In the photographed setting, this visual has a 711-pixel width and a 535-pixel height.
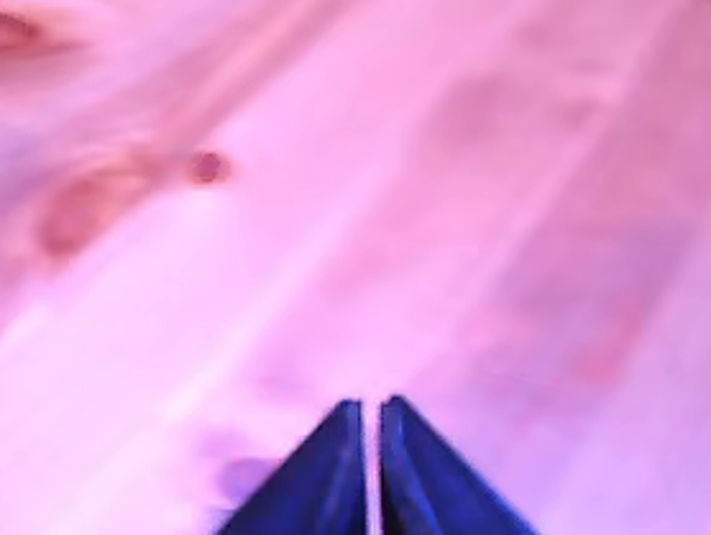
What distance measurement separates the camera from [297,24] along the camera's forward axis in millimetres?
400

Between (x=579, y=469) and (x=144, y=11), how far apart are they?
0.210 m

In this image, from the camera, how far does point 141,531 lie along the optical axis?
0.912 ft

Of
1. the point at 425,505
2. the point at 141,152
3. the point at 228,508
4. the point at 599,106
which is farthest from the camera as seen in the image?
the point at 599,106

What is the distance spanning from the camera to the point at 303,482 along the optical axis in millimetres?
107

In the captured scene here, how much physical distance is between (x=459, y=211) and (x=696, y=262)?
0.244 ft

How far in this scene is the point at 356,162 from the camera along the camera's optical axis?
36.3 cm

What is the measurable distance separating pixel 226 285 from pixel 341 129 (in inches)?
2.93

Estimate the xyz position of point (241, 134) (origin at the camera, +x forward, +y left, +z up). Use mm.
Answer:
(363, 36, 42)

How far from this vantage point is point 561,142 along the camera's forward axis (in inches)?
15.10

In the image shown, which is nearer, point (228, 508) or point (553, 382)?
point (228, 508)

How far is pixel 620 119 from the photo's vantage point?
395mm

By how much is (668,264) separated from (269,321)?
126mm

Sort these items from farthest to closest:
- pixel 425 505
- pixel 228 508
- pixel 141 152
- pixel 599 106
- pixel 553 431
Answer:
pixel 599 106 → pixel 141 152 → pixel 553 431 → pixel 228 508 → pixel 425 505

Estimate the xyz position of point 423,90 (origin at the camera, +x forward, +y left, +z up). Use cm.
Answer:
(38.9, -2.3, 6.0)

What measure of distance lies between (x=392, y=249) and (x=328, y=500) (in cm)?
24.2

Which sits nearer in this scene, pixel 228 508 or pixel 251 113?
pixel 228 508

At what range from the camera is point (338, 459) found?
0.112 metres

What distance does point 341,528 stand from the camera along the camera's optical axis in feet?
0.327

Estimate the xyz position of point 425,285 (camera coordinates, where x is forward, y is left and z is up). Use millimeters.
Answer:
(337, -20, -5)

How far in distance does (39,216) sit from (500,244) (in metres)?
0.137

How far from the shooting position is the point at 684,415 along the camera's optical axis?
1.061ft

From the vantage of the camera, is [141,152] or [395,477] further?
[141,152]
